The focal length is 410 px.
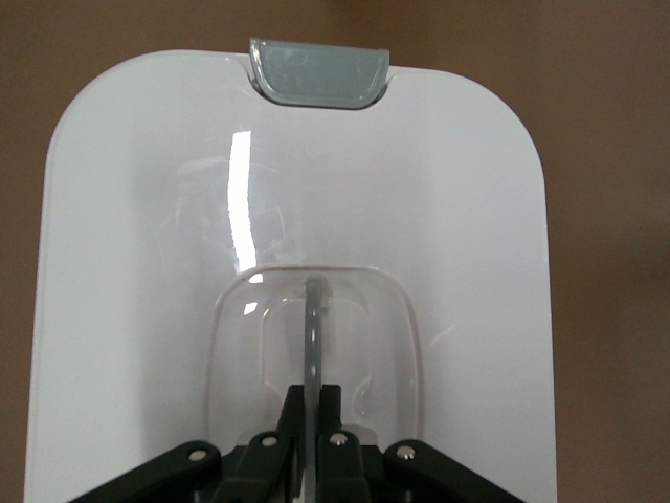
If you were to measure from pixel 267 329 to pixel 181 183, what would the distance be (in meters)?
0.076

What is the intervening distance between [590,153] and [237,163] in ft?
1.351

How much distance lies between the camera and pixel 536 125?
1.390 ft

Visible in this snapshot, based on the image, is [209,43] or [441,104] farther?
[209,43]

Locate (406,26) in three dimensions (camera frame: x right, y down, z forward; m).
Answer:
(0.068, -0.227, 0.398)

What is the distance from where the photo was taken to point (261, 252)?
0.615 ft

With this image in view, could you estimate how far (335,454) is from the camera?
11.0cm

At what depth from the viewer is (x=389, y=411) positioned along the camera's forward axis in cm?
18.7

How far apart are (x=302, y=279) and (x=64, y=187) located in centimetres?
10.6

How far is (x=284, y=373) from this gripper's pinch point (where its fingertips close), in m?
0.025

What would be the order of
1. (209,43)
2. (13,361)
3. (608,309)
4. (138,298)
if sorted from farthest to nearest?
(608,309) > (209,43) > (13,361) > (138,298)

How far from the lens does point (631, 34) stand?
0.470m

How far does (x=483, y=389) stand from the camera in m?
0.183

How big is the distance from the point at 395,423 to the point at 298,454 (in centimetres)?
6.7

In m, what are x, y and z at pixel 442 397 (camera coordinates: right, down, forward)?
(0.047, 0.064, 0.184)

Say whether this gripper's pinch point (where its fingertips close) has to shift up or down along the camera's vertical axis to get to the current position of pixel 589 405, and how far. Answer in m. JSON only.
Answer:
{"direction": "down", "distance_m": 0.086}

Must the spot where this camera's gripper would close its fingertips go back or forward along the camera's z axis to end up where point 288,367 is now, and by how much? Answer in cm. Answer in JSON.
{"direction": "forward", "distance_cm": 2.0}

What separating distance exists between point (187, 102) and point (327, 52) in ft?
0.222

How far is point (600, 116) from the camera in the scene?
0.445 metres

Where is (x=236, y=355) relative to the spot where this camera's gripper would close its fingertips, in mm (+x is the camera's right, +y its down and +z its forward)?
(-35, -18, 17)

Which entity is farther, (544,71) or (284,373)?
(544,71)

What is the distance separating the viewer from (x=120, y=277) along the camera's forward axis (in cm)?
16.9

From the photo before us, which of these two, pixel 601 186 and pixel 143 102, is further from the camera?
pixel 601 186

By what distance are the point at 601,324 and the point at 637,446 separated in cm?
12.6

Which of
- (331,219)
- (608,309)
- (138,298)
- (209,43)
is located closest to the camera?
(138,298)

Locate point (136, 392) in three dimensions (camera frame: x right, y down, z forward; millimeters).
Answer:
(-82, 56, 164)

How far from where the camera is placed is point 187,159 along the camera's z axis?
0.597 ft
